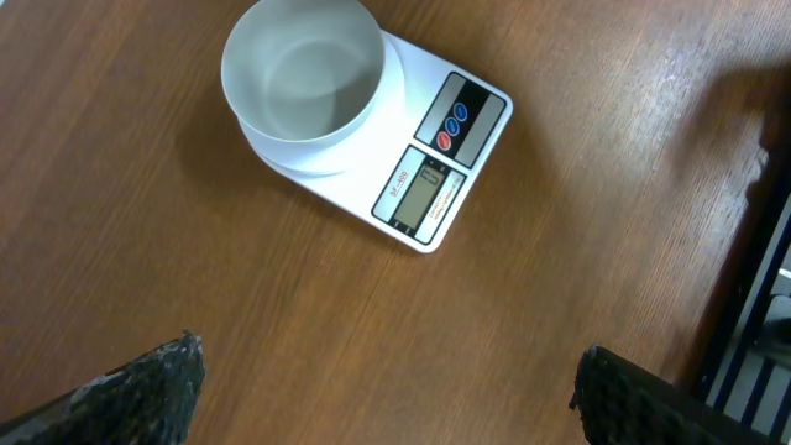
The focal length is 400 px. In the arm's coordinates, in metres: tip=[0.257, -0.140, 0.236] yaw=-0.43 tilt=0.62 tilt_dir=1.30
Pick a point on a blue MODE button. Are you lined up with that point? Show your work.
Blue MODE button: at (460, 110)
Where the gripper would land if lowered straight down: (427, 307)
Error right in the picture ≈ 0.028 m
Error up in the picture ≈ 0.164 m
Picture right, in the arm's axes = (cos(yaw), sin(yaw)) = (cos(-0.43), sin(-0.43)) = (0.909, -0.417)
Picture up, in the arm's axes = (-sin(yaw), cos(yaw)) = (0.417, 0.909)
Move = error right × picture right + error up × picture up = 0.028 × (0.909, -0.417) + 0.164 × (0.417, 0.909) = (0.094, 0.137) m
New position = tip + move = (0.257, -0.140) + (0.094, 0.137) = (0.351, -0.003) m
Distance to move = √(0.094² + 0.137²) = 0.166 m
Lined up (within 0.02 m)? 0.166 ≥ 0.02, so no
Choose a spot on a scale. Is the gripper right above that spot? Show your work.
Scale: at (397, 173)
Where the gripper would land if lowered straight down: (427, 307)
Error right in the picture ≈ -0.024 m
Error up in the picture ≈ 0.110 m
Picture right, in the arm's axes = (cos(yaw), sin(yaw)) = (cos(-0.43), sin(-0.43)) = (0.909, -0.417)
Picture up, in the arm's axes = (-sin(yaw), cos(yaw)) = (0.417, 0.909)
Move = error right × picture right + error up × picture up = -0.024 × (0.909, -0.417) + 0.110 × (0.417, 0.909) = (0.024, 0.110) m
New position = tip + move = (0.257, -0.140) + (0.024, 0.110) = (0.281, -0.030) m
Distance to move = √(0.024² + 0.110²) = 0.113 m
Lined up (within 0.02 m)? 0.113 ≥ 0.02, so no
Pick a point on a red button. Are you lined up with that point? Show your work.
Red button: at (443, 140)
Where the gripper would land if lowered straight down: (427, 307)
Error right in the picture ≈ 0.014 m
Error up in the picture ≈ 0.138 m
Picture right, in the arm's axes = (cos(yaw), sin(yaw)) = (cos(-0.43), sin(-0.43)) = (0.909, -0.417)
Picture up, in the arm's axes = (-sin(yaw), cos(yaw)) = (0.417, 0.909)
Move = error right × picture right + error up × picture up = 0.014 × (0.909, -0.417) + 0.138 × (0.417, 0.909) = (0.070, 0.120) m
New position = tip + move = (0.257, -0.140) + (0.070, 0.120) = (0.327, -0.020) m
Distance to move = √(0.070² + 0.120²) = 0.139 m
Lined up (within 0.02 m)? 0.139 ≥ 0.02, so no
